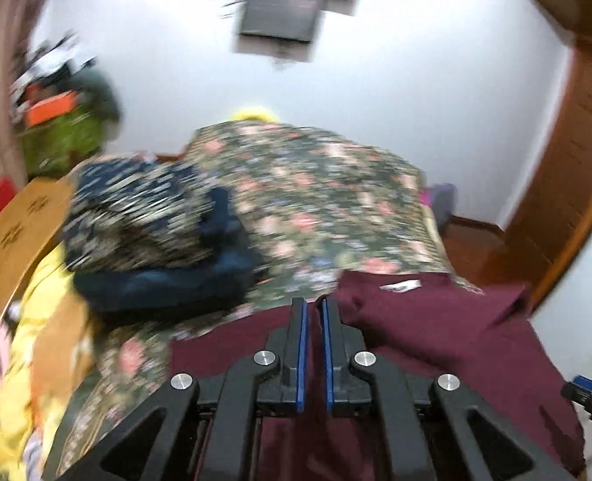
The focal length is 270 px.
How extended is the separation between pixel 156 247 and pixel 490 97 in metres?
1.991

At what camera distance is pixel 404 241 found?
654mm

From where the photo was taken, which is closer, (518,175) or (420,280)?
(420,280)

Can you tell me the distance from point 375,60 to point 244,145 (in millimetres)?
1041

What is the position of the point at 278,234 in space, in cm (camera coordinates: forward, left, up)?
(47.6, 3.1, 1.0)

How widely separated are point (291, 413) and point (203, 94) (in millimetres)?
1577

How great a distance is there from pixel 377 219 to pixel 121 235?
626 mm

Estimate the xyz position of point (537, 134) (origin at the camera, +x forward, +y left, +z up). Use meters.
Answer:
(1.381, -1.911, 0.857)

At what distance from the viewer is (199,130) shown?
0.712 metres

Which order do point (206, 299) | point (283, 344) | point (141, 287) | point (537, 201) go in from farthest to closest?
point (537, 201), point (206, 299), point (141, 287), point (283, 344)

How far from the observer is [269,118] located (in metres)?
1.394

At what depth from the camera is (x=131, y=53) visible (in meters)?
1.054

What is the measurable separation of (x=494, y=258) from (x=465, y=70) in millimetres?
1346

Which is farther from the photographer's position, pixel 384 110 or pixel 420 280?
pixel 384 110

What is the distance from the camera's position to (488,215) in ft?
6.095

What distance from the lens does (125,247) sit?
0.265 metres

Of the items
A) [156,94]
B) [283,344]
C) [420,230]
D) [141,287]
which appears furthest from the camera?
[156,94]

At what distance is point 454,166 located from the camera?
5.201 feet

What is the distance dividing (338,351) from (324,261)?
34.7 centimetres

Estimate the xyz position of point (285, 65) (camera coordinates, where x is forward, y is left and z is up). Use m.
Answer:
(1.215, 0.072, 0.924)

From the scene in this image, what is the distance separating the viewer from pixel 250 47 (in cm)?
114.2

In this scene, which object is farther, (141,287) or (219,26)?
(219,26)

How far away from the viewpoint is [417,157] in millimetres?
1554
